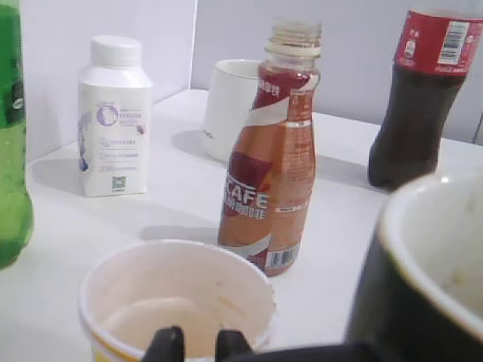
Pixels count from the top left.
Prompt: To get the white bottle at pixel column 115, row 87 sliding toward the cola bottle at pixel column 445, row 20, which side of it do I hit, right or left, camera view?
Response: left

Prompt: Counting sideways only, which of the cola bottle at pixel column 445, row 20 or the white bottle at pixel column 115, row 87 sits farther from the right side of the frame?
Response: the white bottle

